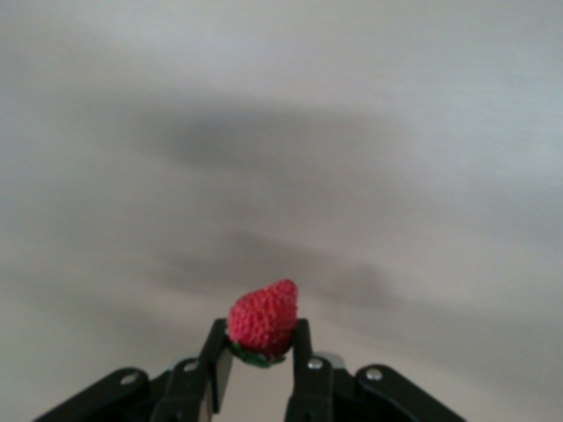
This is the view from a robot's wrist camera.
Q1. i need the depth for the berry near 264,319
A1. 13.2 cm

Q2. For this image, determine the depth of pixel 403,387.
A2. 10.2 cm

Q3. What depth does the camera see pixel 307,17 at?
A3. 17.8 cm

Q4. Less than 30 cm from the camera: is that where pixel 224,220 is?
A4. Yes

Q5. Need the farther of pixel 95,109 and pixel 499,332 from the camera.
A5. Pixel 95,109

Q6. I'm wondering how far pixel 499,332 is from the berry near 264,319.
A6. 14.5 cm

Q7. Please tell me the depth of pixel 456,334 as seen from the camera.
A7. 19.7 cm

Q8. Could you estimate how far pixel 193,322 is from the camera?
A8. 24.5 cm

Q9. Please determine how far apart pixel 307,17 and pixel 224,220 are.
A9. 12.6 cm

